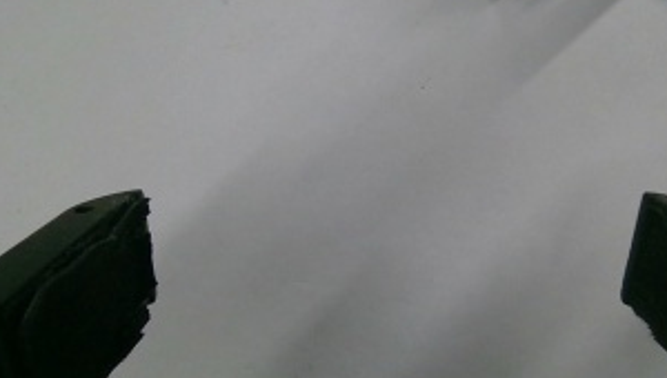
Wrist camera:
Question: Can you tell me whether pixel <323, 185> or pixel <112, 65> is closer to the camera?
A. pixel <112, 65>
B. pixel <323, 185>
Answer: B

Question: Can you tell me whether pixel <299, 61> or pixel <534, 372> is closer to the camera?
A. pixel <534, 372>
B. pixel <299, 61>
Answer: A

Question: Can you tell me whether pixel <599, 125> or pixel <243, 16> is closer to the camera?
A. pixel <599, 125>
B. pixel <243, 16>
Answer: A

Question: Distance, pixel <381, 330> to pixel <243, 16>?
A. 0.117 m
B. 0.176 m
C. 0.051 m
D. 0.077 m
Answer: A

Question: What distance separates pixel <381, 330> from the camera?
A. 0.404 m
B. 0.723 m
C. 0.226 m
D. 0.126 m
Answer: D

